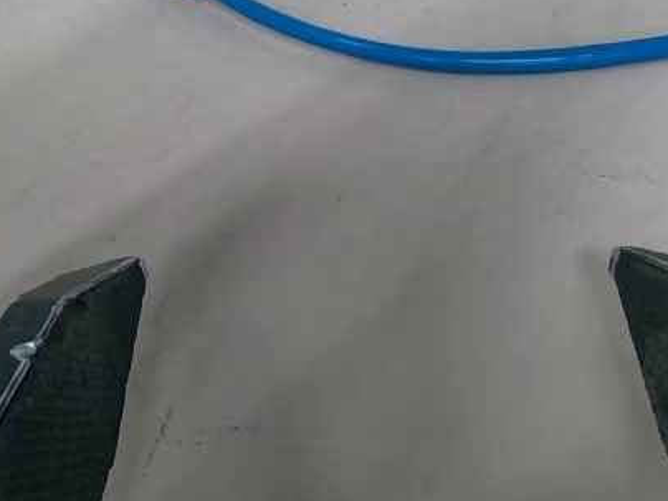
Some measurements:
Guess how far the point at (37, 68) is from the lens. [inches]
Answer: Estimated at 6.5 in.
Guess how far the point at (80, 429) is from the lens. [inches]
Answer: Estimated at 2.9 in.
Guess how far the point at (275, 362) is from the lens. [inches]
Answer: Estimated at 4.2 in.
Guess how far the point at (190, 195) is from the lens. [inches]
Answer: Estimated at 5.1 in.
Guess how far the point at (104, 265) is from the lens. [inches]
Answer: Estimated at 3.7 in.
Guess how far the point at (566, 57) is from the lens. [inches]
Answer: Estimated at 5.3 in.
